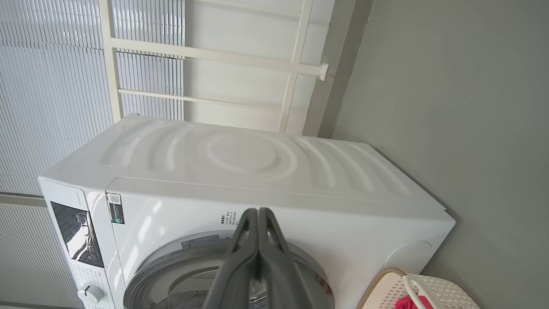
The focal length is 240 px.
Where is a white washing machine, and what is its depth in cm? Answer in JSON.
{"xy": [150, 192], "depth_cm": 45.6}
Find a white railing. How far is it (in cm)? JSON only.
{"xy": [291, 66], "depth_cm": 117.5}
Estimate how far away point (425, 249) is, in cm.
53.0
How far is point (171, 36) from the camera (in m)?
1.18
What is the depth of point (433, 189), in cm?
58.8
